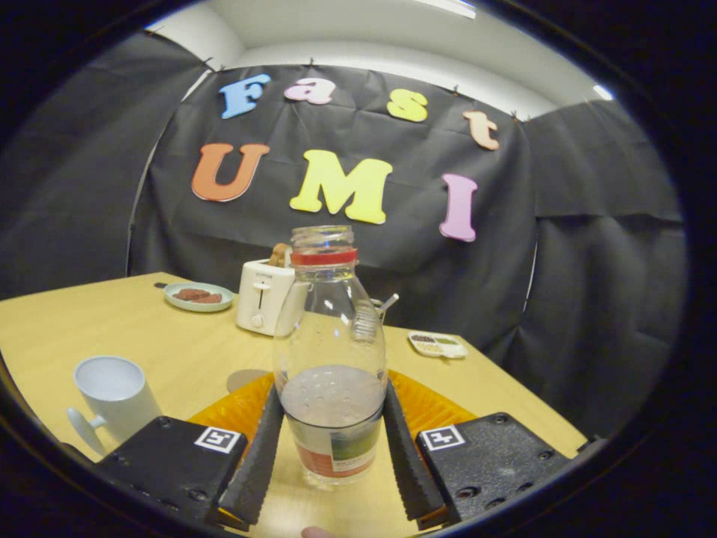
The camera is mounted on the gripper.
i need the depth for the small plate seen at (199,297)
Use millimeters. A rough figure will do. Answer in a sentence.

The depth at the small plate seen at (199,297) is 558 mm.

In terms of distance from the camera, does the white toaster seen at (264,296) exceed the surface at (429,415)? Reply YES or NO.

YES

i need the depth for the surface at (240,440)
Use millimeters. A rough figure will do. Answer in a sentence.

The depth at the surface at (240,440) is 57 mm.

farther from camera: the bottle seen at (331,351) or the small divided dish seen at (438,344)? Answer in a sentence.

Looking at the bottle seen at (331,351) and the small divided dish seen at (438,344), the one further back is the small divided dish.

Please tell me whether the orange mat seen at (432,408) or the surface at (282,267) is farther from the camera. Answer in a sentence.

Between the orange mat seen at (432,408) and the surface at (282,267), the object deeper in the scene is the surface at (282,267).

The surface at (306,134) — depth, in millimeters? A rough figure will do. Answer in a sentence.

The camera sees the surface at (306,134) at a depth of 843 mm.

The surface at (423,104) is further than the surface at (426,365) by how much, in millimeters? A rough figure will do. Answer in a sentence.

The depth offset of the surface at (423,104) relative to the surface at (426,365) is 436 mm.

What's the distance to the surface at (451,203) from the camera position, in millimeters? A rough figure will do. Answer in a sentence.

The surface at (451,203) is at a depth of 867 mm.

